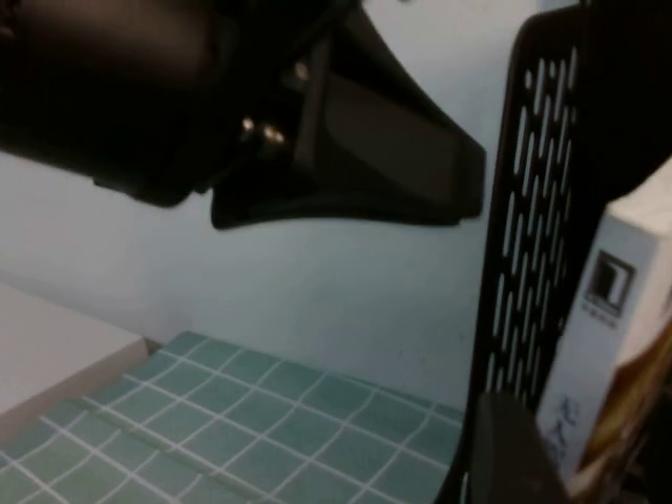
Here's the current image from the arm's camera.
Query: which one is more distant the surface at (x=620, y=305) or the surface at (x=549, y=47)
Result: The surface at (x=549, y=47)
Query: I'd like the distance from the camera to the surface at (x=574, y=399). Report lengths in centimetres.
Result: ~15.3cm
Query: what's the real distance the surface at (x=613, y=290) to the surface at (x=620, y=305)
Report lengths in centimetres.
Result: ~0.3cm
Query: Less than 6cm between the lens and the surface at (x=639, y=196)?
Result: No
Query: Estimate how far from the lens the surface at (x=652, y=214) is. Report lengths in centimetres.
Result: ~13.2cm
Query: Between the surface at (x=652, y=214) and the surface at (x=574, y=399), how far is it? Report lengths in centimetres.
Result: ~4.8cm
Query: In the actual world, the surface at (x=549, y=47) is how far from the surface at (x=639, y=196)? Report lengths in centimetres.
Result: ~16.9cm
